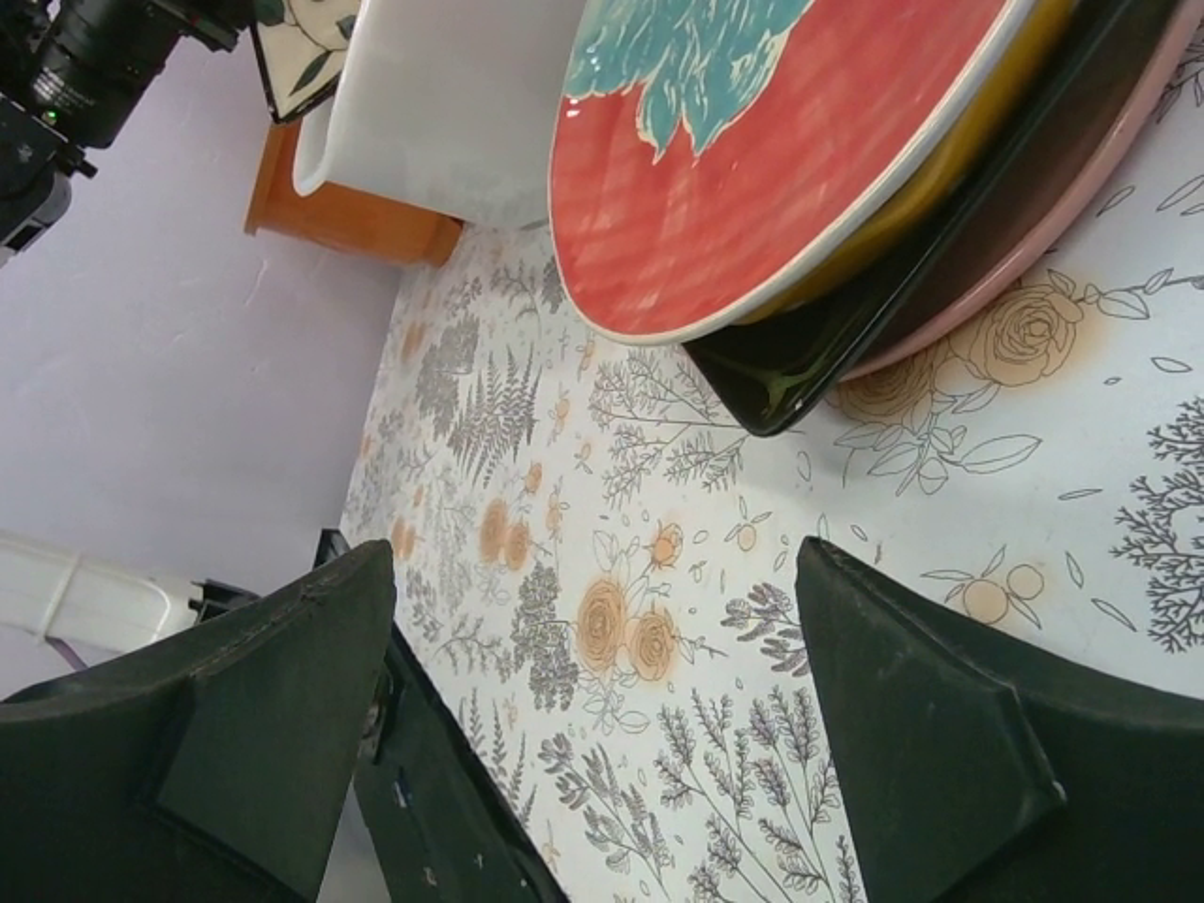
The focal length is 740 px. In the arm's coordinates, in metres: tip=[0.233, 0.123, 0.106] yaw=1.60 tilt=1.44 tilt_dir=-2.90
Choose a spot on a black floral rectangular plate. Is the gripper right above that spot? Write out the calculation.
Black floral rectangular plate: at (772, 367)
Where the gripper would land: (905, 615)
Error right in the image ≈ -0.010 m
Error up in the image ≈ 0.073 m
Image right, in the arm's axes = (cos(yaw), sin(yaw)) = (cos(1.60), sin(1.60)) = (-0.029, 1.000)
Image up, in the arm's axes = (-sin(yaw), cos(yaw)) = (-1.000, -0.029)
Move = error right × image right + error up × image up = -0.010 × (-0.029, 1.000) + 0.073 × (-1.000, -0.029) = (-0.073, -0.012) m
Goal = tip + move = (0.233, 0.123) + (-0.073, -0.012) = (0.160, 0.111) m
Distance to move = √((-0.073)² + (-0.012)²) = 0.074 m
Lined up (within 0.02 m)? 0.074 ≥ 0.02, so no
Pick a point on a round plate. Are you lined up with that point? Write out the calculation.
Round plate: at (738, 132)
Where the gripper would land: (905, 615)
Error right in the image ≈ 0.010 m, ignoring height (the point only appears left of the landing spot because of the viewpoint)
Error up in the image ≈ 0.138 m
Image right, in the arm's axes = (cos(yaw), sin(yaw)) = (cos(1.60), sin(1.60)) = (-0.029, 1.000)
Image up, in the arm's axes = (-sin(yaw), cos(yaw)) = (-1.000, -0.029)
Move = error right × image right + error up × image up = 0.010 × (-0.029, 1.000) + 0.138 × (-1.000, -0.029) = (-0.138, 0.006) m
Goal = tip + move = (0.233, 0.123) + (-0.138, 0.006) = (0.095, 0.129) m
Distance to move = √((-0.138)² + 0.006²) = 0.138 m
Lined up (within 0.02 m)? 0.138 ≥ 0.02, so no
